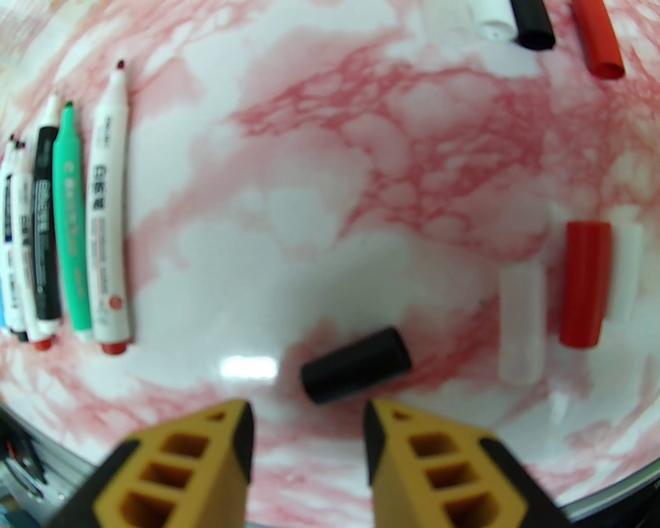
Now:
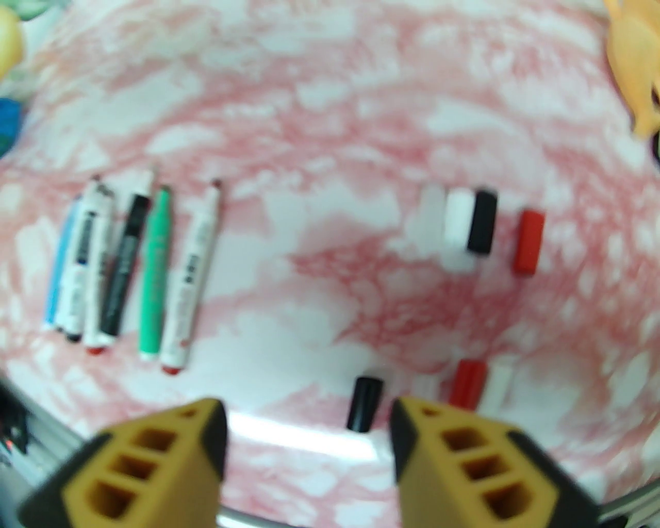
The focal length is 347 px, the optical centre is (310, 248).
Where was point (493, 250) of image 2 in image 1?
[556, 40]
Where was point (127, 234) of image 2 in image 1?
[36, 180]
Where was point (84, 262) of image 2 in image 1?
[10, 237]
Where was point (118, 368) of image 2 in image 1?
[73, 360]
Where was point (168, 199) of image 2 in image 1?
[74, 115]
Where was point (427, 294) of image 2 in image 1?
[481, 116]
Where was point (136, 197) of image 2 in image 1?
[40, 130]
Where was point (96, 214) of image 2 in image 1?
[11, 176]
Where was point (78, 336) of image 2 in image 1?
[25, 332]
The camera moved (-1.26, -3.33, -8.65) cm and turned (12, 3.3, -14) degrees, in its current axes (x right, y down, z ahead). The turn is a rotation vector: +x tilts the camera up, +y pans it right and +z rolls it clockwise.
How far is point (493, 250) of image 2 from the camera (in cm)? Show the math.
In image 1: (556, 40)
Lens distortion: too large to triangulate
Depth by eye: about 18.3 cm
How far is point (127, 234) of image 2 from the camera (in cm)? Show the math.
In image 1: (36, 180)
Lens distortion: too large to triangulate
Depth by eye: about 22.1 cm
